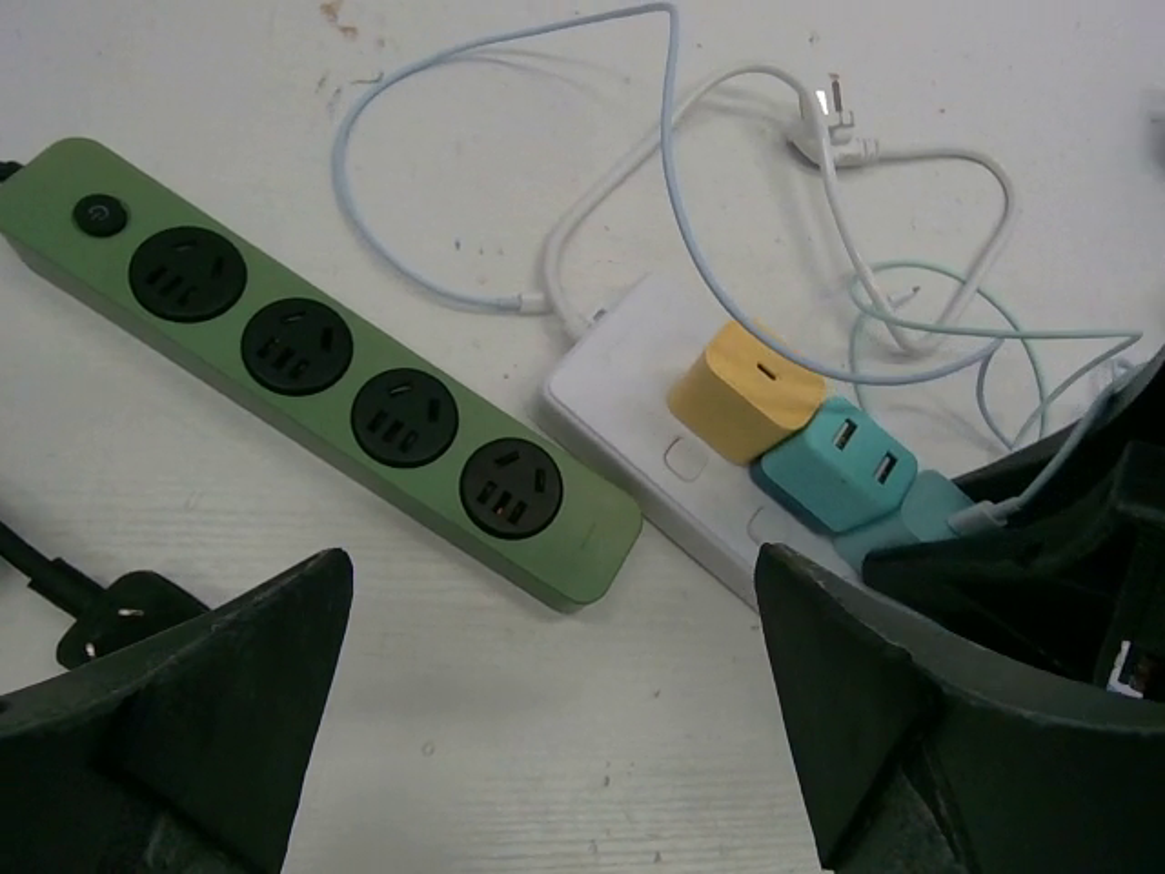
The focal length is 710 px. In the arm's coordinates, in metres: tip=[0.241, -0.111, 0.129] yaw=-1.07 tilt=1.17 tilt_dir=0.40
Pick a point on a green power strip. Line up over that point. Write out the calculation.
Green power strip: pixel (346, 365)
Where the gripper would land: (491, 610)
Gap right in the picture ≈ -0.057 m
Gap up in the picture ≈ 0.079 m
Picture right, in the arm's axes = (cos(yaw), sin(yaw)) = (cos(-1.07), sin(-1.07)) = (0.480, -0.877)
Picture up, in the arm's axes = (-sin(yaw), cos(yaw)) = (0.877, 0.480)
Move = gap right × picture right + gap up × picture up = -0.057 × (0.480, -0.877) + 0.079 × (0.877, 0.480) = (0.042, 0.088) m
Goal = tip + move = (0.241, -0.111) + (0.042, 0.088) = (0.283, -0.023) m
Distance to move = √(0.042² + 0.088²) = 0.098 m
Lined up before the move (within 0.02 m)? 0.098 ≥ 0.02, so no
